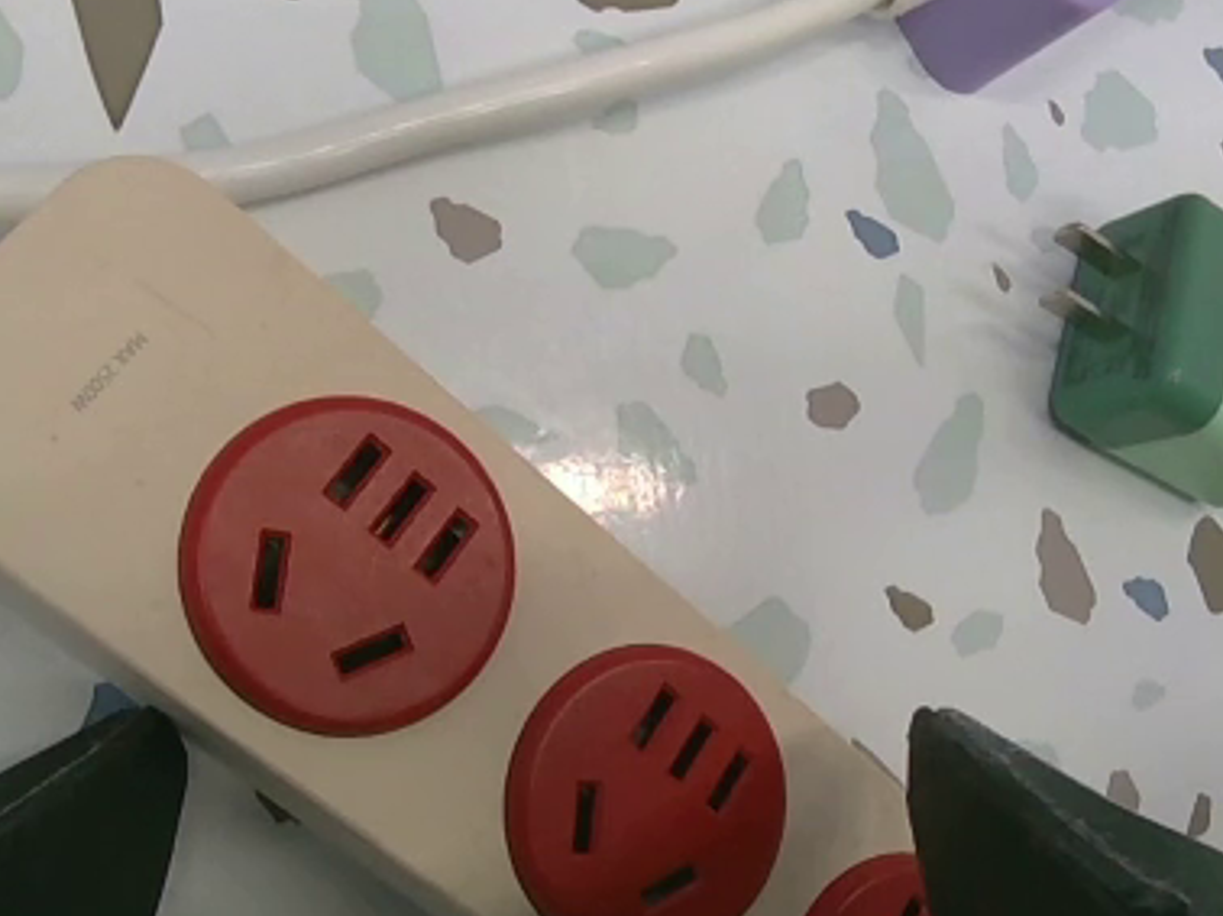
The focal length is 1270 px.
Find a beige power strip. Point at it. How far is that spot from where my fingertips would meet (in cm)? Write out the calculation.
Where the fingertips would meet: pixel (539, 737), depth: about 14.8 cm
Beige power strip: pixel (43, 390), depth: about 12.4 cm
Ahead = object depth - fingertip depth = 12.4 - 14.8 = -2.4 cm
Right of the fingertips: about -4.8 cm
Down from the fingertips: about -3.8 cm
Straight-line distance = sqrt(ahead^2 + right^2 + down^2) = sqrt((-2.4)^2 + (-4.8)^2 + (-3.8)^2) = 6.6 cm
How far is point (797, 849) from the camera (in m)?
0.153
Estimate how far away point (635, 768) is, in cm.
14.3
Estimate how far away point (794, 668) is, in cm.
19.5
